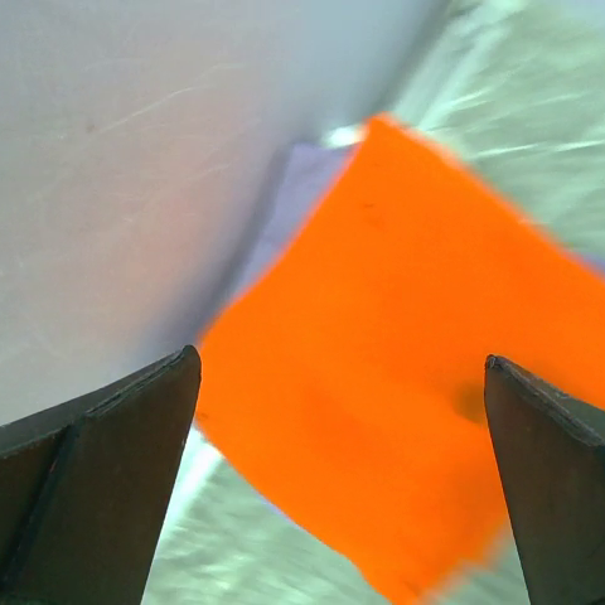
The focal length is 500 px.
If I'm looking through this camera, how far away is the orange cloth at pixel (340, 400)? (in cm) No need to be exact. Just the number. 28
